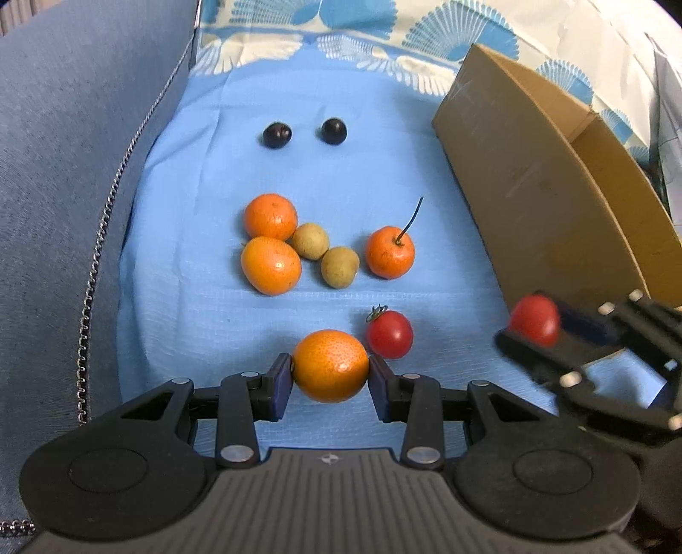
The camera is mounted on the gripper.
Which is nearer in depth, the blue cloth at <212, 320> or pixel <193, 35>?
The blue cloth at <212, 320>.
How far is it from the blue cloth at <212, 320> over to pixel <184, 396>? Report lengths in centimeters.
11.9 cm.
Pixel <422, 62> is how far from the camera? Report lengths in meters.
0.454 m.
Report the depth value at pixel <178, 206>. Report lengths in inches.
8.9 in.
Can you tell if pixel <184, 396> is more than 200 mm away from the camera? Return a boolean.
False
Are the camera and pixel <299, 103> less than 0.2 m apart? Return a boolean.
False
